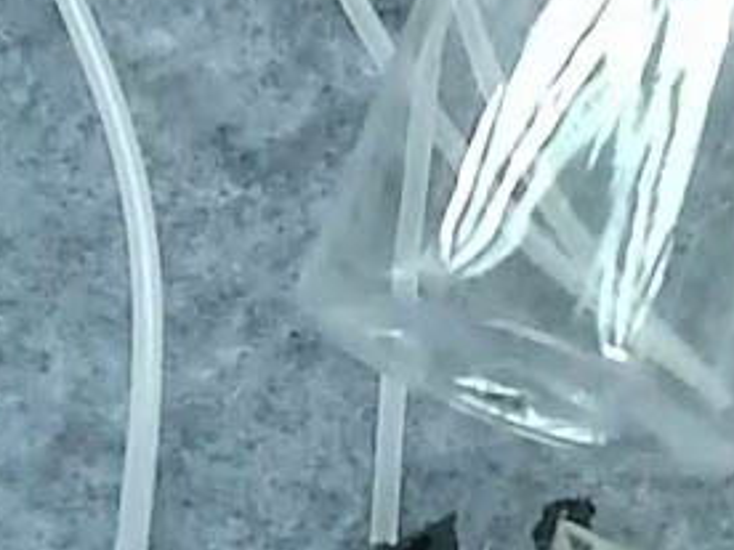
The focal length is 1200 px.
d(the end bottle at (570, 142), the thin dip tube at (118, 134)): 0.054 meters
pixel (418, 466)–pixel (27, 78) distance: 0.066 meters
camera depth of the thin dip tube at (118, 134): 0.147 meters
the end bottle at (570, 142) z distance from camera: 0.128 meters
